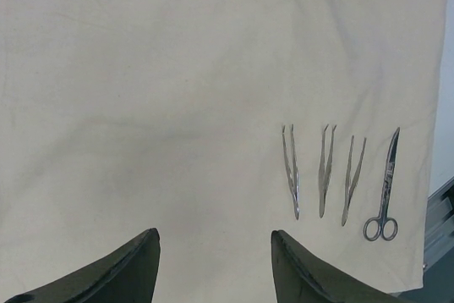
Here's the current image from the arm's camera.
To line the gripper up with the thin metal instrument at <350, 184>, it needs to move 14.3 centimeters right.
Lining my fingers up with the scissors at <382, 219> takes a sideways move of 19.1 centimeters right.
